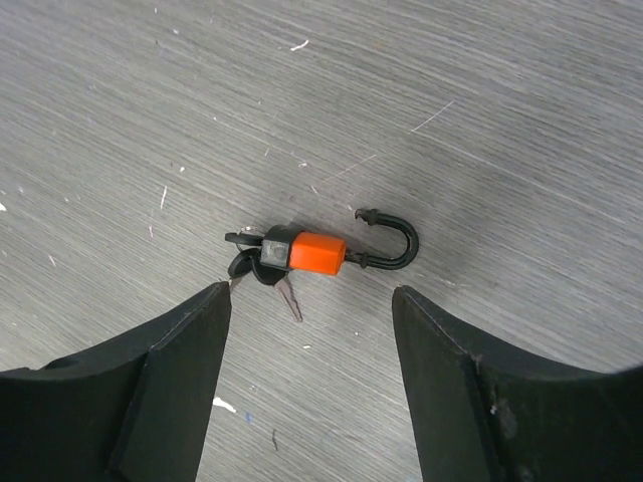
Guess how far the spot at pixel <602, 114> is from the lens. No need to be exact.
I'd estimate 21 cm.
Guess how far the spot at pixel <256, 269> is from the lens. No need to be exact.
I'd estimate 24 cm.
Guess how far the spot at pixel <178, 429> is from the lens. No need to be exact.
I'd estimate 10 cm.
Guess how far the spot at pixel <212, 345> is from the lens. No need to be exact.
I'd estimate 13 cm.
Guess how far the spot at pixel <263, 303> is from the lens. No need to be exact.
I'd estimate 27 cm.
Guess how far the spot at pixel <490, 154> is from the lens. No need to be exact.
I'd estimate 22 cm.
